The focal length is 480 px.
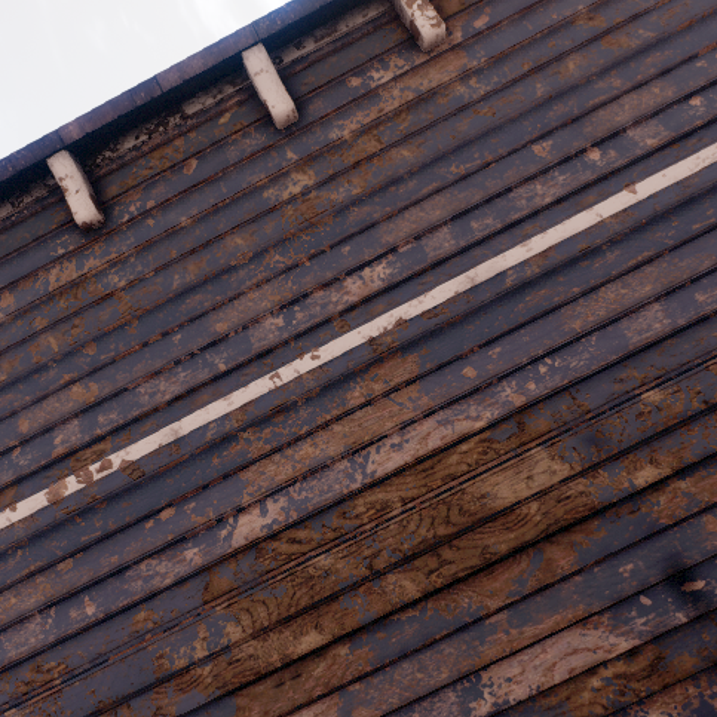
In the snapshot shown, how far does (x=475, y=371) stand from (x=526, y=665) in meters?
1.56

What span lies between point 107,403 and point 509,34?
3.52m

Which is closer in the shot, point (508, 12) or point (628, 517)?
point (628, 517)

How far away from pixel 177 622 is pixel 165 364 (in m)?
1.52

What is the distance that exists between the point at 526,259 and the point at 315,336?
1.33 meters

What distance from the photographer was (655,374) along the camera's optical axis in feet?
8.96

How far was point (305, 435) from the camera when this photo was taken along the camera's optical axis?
9.03ft

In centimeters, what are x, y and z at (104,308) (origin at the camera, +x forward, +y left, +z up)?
(305, 168, 33)

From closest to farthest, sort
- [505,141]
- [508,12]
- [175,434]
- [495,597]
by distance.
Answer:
[495,597] → [175,434] → [505,141] → [508,12]

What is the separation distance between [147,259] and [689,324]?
3.27 m

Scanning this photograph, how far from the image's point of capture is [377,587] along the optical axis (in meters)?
2.52

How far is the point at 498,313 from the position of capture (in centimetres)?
287

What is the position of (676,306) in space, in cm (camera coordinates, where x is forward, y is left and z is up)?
(281, -176, 28)

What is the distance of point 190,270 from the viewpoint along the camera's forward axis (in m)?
3.07

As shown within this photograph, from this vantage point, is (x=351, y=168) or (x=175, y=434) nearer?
(x=175, y=434)

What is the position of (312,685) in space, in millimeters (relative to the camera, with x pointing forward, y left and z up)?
(2398, 248, -1749)

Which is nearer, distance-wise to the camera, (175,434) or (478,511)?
(478,511)

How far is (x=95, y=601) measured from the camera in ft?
8.45

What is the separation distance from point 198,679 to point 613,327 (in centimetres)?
304

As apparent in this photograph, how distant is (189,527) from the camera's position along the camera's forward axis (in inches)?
104

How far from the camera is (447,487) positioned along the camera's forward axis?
2638mm

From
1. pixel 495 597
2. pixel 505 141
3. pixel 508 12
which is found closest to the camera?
pixel 495 597

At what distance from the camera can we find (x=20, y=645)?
253 cm
